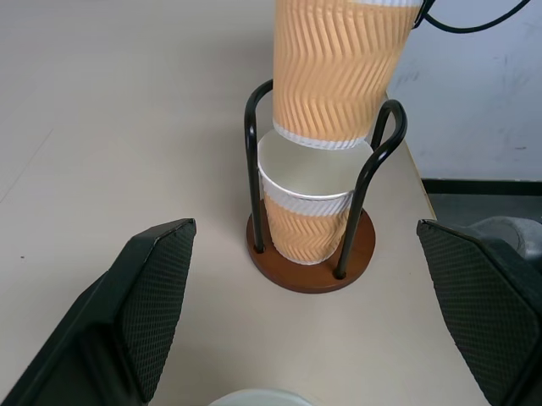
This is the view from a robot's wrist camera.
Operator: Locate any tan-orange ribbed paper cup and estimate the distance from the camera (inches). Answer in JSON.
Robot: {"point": [339, 68], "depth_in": 5.7}
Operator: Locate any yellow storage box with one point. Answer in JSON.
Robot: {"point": null}
